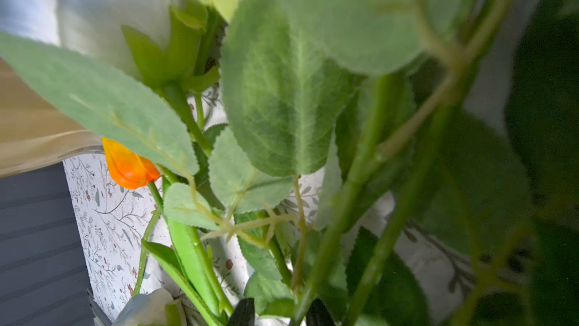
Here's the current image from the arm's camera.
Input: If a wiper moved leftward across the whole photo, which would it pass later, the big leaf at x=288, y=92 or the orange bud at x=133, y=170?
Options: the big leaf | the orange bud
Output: the orange bud
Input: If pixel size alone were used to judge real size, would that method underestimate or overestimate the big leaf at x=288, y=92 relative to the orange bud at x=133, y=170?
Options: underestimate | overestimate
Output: overestimate
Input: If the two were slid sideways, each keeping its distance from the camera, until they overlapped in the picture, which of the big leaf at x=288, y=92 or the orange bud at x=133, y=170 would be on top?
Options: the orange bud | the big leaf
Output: the big leaf
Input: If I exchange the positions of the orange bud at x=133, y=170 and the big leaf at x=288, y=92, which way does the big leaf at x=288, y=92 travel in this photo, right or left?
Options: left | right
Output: left
